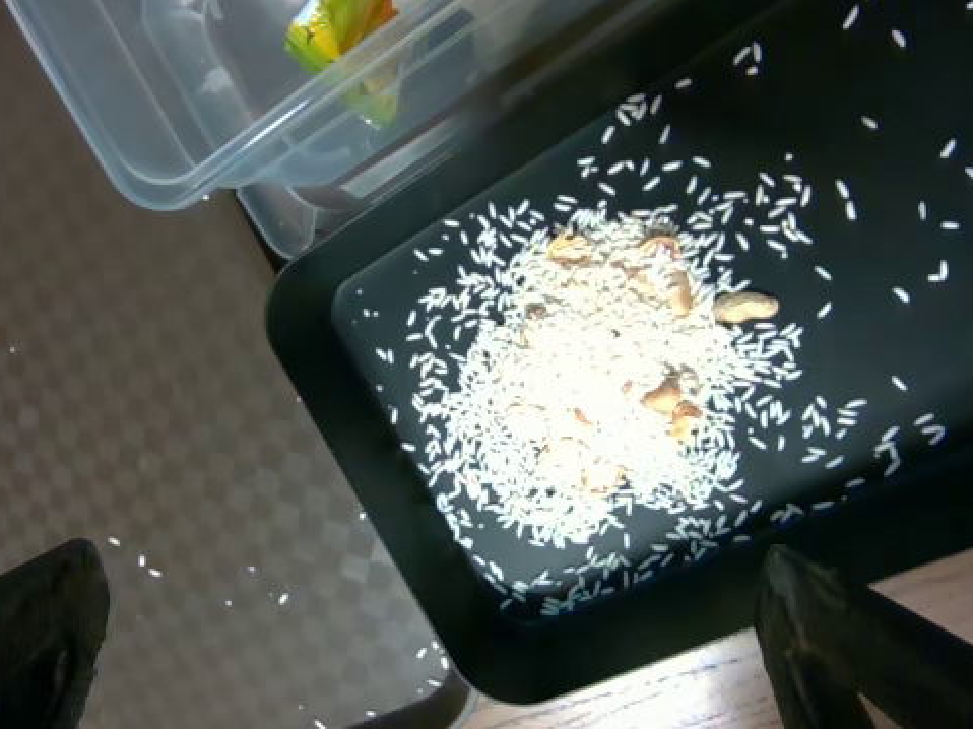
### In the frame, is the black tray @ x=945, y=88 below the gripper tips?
no

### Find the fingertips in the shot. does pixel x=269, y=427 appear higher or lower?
higher

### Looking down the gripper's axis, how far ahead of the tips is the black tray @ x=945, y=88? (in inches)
6.2 in

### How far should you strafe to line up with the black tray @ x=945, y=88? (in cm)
right: 16.8 cm

